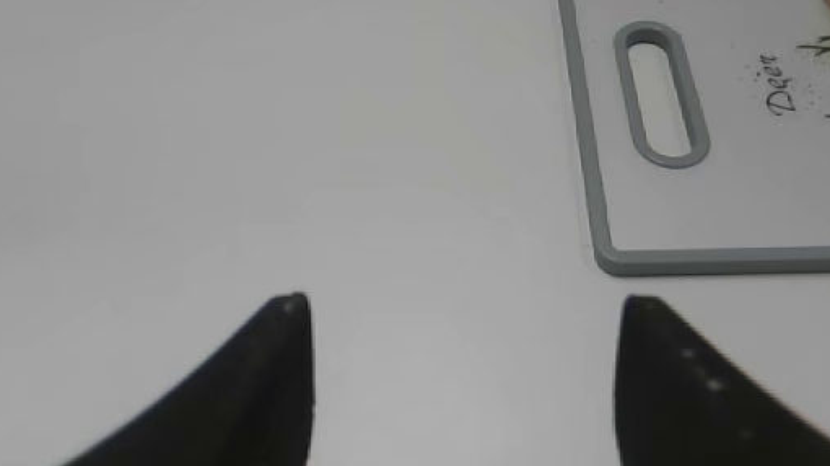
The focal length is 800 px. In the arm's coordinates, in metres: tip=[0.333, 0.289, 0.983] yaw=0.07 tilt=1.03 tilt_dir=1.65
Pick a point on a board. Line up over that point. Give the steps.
Board: at (593, 127)
Where the gripper would land: below the image
Offset right in the image ≈ 0.073 m
Offset up in the image ≈ 0.230 m
Image right, in the arm's axes = (cos(yaw), sin(yaw)) = (cos(0.07), sin(0.07)) = (0.998, 0.070)
Image up, in the arm's axes = (-sin(yaw), cos(yaw)) = (-0.070, 0.998)
Move = offset right × image right + offset up × image up = 0.073 × (0.998, 0.070) + 0.230 × (-0.070, 0.998) = (0.057, 0.235) m
New position = tip + move = (0.333, 0.289) + (0.057, 0.235) = (0.390, 0.524) m
Distance to move = √(0.057² + 0.235²) = 0.242 m
Already lined up (within 0.02 m)? 0.242 ≥ 0.02, so no
